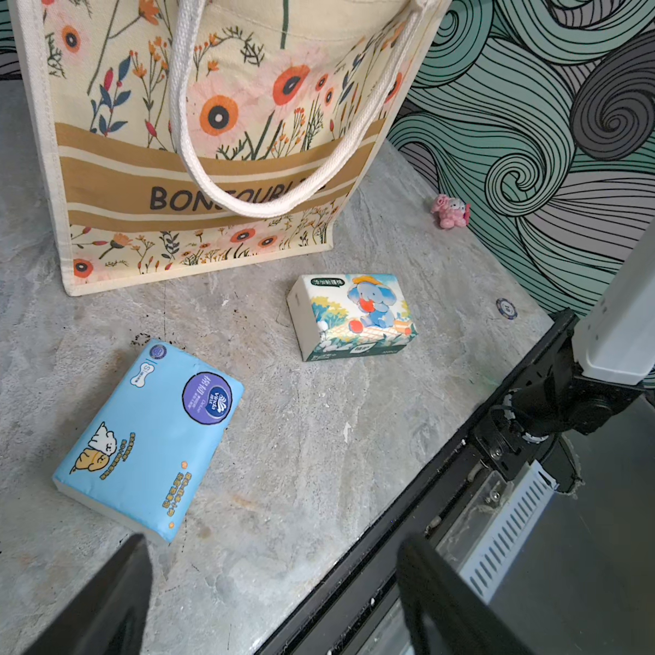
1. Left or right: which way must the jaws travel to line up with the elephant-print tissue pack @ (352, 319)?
Right.
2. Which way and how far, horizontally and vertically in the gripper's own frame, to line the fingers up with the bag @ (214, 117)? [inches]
1.8 in to the left, 3.9 in up.
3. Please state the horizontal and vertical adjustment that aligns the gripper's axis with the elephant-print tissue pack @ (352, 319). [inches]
3.6 in to the right, 3.6 in down.
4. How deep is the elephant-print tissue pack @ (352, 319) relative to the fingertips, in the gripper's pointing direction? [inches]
About 12.9 in.
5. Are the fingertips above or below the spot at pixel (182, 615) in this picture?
Above.
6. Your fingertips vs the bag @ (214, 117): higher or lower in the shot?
Lower.
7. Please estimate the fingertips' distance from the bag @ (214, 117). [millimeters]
About 275 mm.
